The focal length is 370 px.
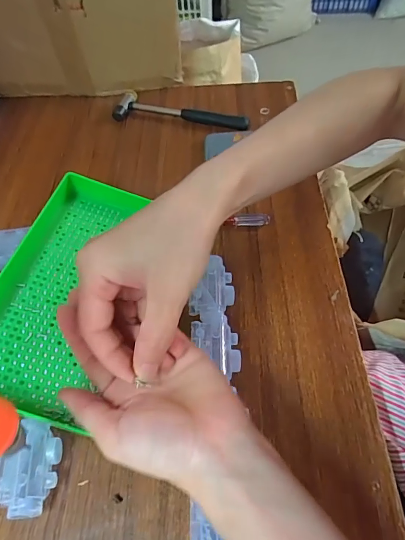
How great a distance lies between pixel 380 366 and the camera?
1.472ft

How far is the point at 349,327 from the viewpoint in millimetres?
365

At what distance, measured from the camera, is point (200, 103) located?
62.0cm

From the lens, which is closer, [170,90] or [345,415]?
[345,415]

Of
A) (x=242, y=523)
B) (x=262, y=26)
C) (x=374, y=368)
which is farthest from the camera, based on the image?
(x=262, y=26)

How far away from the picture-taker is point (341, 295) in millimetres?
384

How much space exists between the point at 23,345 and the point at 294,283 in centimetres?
27.4

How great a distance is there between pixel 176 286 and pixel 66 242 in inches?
8.92

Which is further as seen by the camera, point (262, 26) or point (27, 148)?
point (262, 26)

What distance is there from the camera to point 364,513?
278 millimetres

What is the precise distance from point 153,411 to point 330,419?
0.577 ft

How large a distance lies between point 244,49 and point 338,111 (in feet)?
5.88

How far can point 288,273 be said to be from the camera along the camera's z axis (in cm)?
40.6

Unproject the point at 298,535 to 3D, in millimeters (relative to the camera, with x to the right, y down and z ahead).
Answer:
(49, 135, 189)

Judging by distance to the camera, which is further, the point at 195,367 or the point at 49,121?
the point at 49,121

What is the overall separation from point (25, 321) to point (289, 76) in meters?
2.21

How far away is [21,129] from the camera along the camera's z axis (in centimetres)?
56.3

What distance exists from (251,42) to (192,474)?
2015 mm

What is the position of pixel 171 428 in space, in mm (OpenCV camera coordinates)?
(-18, 90, 212)

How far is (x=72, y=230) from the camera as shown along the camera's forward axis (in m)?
0.41

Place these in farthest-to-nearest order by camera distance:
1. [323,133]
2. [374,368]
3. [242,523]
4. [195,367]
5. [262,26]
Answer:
[262,26] → [374,368] → [323,133] → [195,367] → [242,523]

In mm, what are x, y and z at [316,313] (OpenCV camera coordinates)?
(116, 45, 377)

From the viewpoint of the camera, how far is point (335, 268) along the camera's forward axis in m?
0.40
